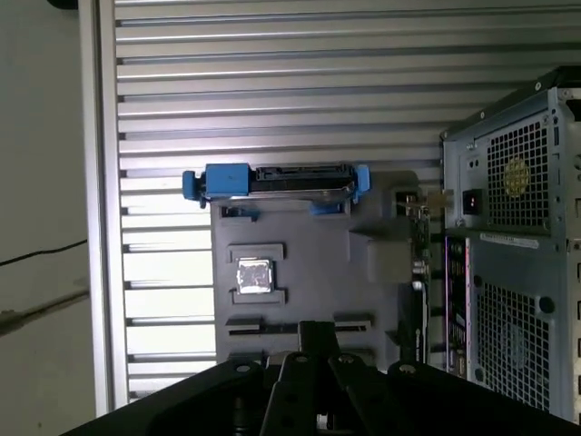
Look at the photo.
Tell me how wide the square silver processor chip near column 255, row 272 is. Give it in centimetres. It's about 3.4 cm across.
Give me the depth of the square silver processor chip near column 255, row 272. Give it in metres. It's 0.360 m away.
